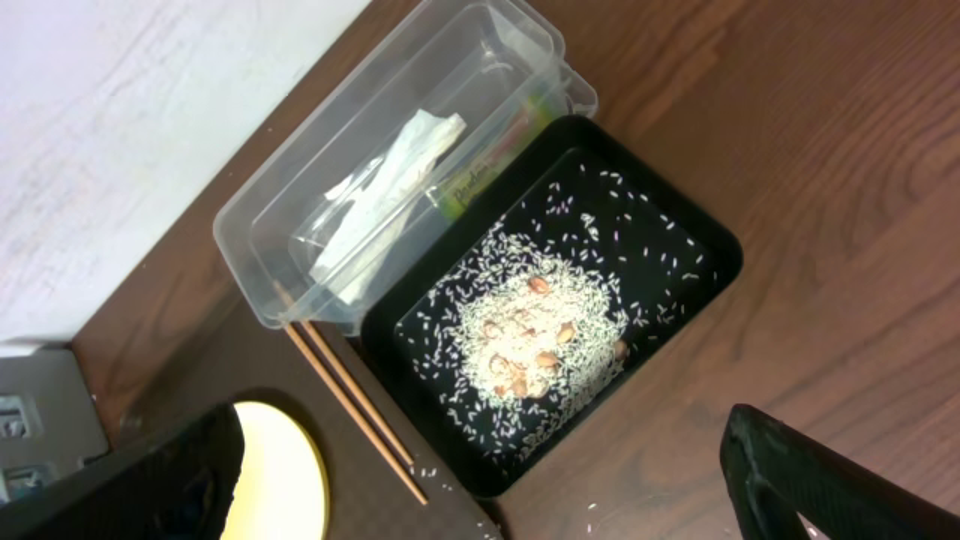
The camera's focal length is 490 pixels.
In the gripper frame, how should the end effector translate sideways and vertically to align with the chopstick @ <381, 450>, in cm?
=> 8.6 centimetres to the left and 25.8 centimetres down
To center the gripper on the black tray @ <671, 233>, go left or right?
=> right
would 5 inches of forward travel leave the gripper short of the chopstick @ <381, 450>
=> yep
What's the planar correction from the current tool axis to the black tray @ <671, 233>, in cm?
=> 15.3 centimetres to the right and 6.4 centimetres down
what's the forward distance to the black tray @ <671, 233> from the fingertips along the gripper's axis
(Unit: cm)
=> 29.2 centimetres
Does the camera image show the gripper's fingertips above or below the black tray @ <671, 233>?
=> below
